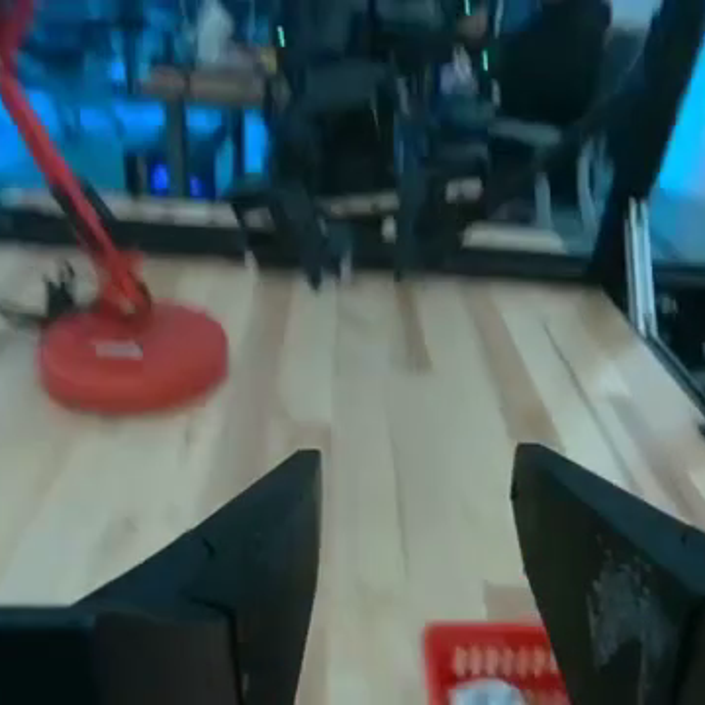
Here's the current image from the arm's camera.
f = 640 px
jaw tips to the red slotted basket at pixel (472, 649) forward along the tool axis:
11 centimetres
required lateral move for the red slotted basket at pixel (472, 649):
right
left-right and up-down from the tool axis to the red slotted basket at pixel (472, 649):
right by 3 centimetres, down by 15 centimetres
